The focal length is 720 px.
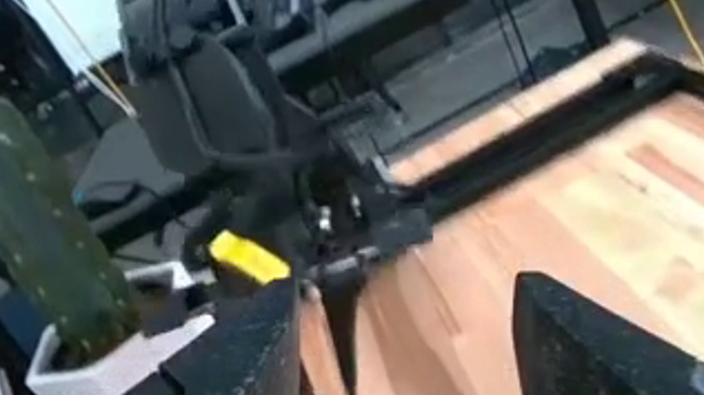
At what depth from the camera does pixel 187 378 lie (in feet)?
0.23

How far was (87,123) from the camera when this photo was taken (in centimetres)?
348.2

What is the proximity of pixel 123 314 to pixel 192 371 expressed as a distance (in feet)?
1.68

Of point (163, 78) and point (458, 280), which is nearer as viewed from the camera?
point (163, 78)

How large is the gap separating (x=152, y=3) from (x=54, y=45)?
3.22m

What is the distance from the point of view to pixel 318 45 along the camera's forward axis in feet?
3.33

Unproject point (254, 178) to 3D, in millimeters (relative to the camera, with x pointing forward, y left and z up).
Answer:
(402, 55, 11)

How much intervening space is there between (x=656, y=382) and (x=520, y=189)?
661 millimetres

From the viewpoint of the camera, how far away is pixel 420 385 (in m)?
0.55

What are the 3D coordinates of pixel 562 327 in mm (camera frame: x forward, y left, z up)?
(85, -25, -15)

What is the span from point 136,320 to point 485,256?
30.4cm

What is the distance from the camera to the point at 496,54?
142.94 inches

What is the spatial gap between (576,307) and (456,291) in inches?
21.34

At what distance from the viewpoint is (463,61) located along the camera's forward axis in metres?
3.76

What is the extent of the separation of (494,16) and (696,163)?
11.081 feet

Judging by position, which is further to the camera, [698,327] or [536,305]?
[698,327]

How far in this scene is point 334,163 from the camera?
689 mm

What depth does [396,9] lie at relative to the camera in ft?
3.32

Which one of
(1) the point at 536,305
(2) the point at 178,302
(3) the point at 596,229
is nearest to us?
(1) the point at 536,305

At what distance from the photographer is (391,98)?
3739 mm

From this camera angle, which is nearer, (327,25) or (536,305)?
(536,305)

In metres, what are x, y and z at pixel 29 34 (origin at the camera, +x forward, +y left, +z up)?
(3.291, 1.496, 0.759)

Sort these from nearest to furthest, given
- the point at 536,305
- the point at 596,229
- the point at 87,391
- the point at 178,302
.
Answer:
the point at 536,305 → the point at 178,302 → the point at 87,391 → the point at 596,229
